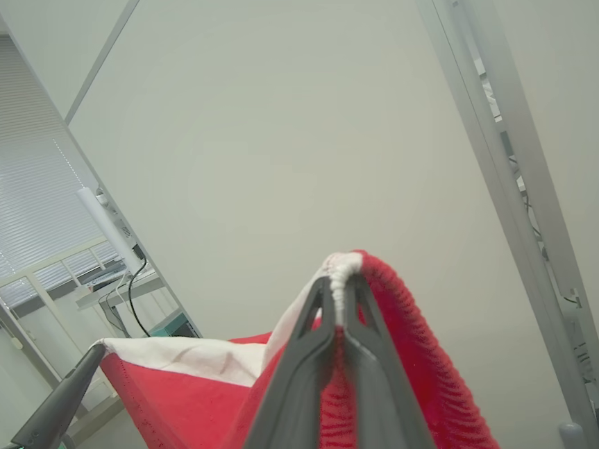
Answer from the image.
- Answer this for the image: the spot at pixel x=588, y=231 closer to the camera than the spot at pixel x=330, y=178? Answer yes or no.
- Yes.
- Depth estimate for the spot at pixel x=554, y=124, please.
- 14.7 inches.
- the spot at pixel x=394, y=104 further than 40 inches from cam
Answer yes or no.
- No.
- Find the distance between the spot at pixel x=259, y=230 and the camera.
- 29.2 inches.
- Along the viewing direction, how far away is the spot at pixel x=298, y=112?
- 22.6 inches.
